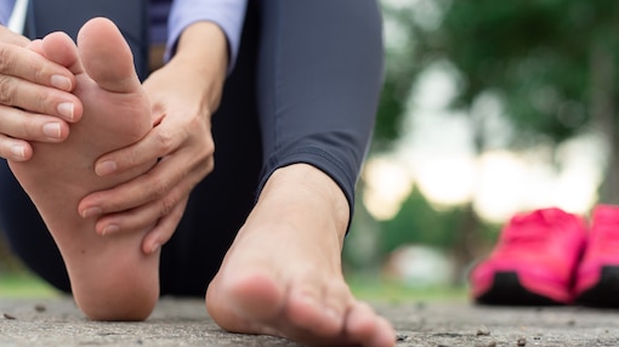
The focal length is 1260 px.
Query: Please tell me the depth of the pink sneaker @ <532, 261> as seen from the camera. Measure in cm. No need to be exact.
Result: 132 centimeters
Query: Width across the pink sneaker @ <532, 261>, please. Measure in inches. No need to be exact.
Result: 4 inches
